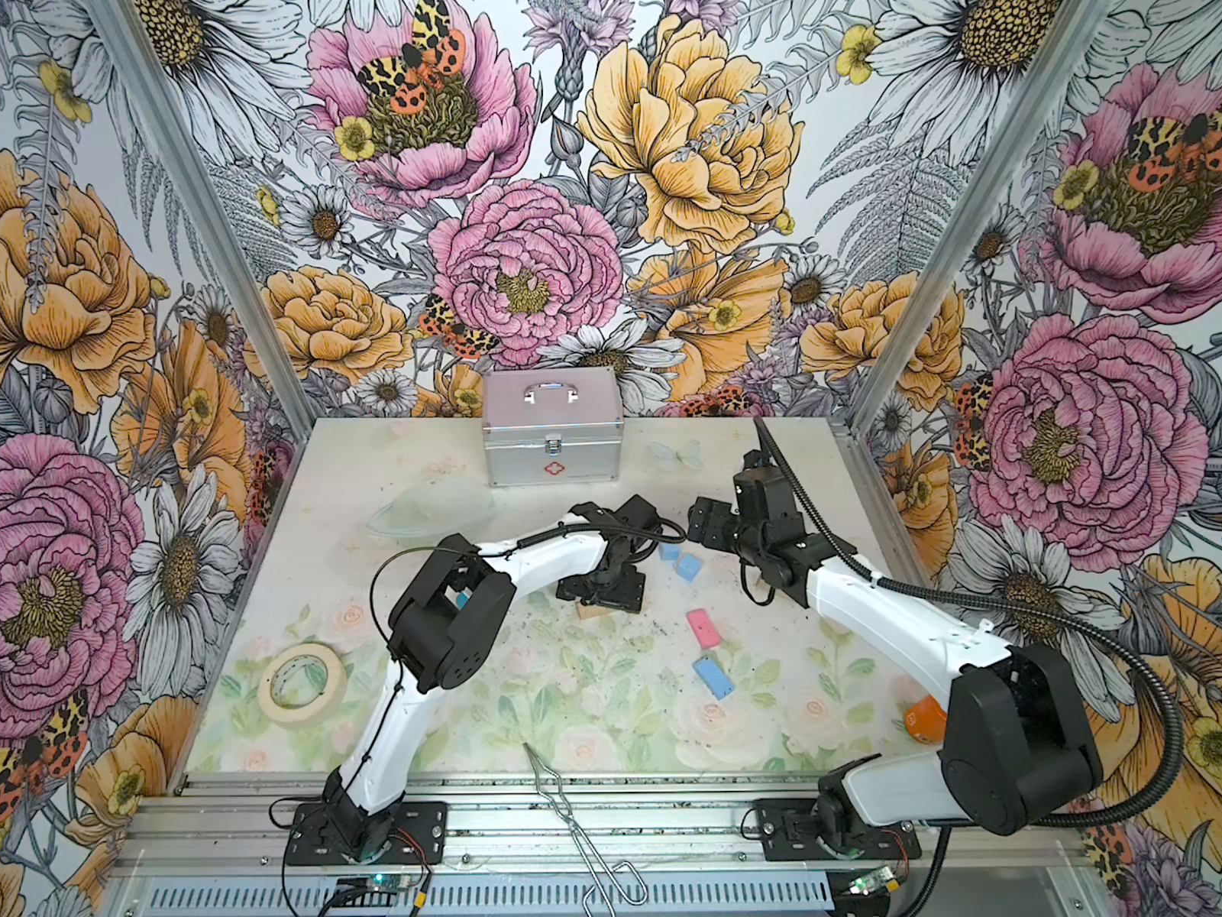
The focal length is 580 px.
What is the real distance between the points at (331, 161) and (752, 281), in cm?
71.4
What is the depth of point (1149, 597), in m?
0.67
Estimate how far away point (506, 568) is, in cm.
57.9
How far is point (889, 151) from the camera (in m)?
0.87
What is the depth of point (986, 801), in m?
0.45
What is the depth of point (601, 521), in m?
0.73
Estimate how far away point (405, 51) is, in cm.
76.2
